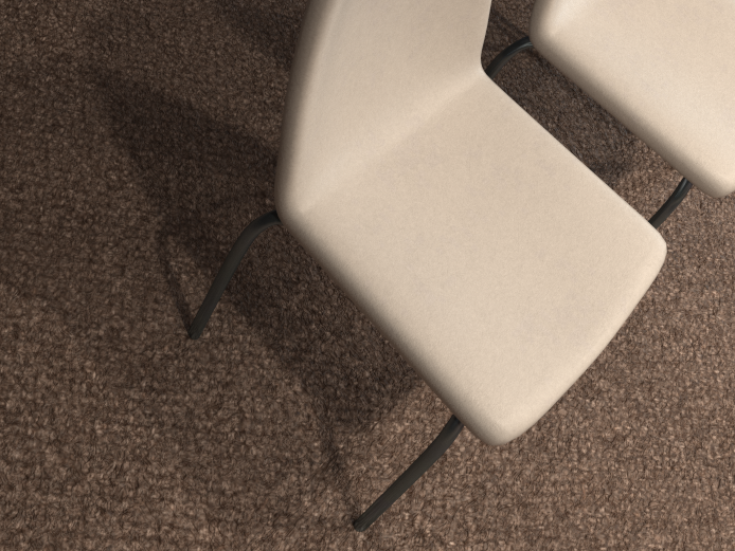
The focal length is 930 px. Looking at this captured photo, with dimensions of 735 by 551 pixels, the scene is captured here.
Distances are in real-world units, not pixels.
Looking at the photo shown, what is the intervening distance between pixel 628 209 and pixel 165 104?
924mm

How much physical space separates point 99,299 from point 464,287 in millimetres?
673

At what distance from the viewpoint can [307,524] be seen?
1.57 metres

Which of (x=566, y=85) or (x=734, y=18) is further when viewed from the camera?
(x=566, y=85)

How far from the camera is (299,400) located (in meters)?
1.65

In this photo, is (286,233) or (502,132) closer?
(502,132)

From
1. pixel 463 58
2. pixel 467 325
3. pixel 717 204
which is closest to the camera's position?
pixel 467 325

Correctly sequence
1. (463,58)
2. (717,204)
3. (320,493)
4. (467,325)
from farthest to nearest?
(717,204) > (320,493) > (463,58) > (467,325)

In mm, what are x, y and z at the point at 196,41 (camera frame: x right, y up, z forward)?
(-360, 483, 1898)

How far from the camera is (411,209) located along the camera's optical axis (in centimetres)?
132

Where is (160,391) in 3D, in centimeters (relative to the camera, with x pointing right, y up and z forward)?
(-34, -18, 159)

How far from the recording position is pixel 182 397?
5.22 feet

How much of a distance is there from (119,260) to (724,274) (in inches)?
49.7

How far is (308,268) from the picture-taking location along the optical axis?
1.75 meters

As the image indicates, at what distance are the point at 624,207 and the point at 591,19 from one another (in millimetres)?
395

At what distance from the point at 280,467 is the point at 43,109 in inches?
30.9

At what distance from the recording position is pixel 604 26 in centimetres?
160

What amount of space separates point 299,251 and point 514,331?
597 millimetres

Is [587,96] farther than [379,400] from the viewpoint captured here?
Yes

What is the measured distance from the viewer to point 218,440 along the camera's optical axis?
158 cm

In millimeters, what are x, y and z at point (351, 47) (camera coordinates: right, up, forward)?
(-22, 294, 1181)

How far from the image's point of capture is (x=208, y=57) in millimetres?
1889

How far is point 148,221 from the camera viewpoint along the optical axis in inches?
67.0
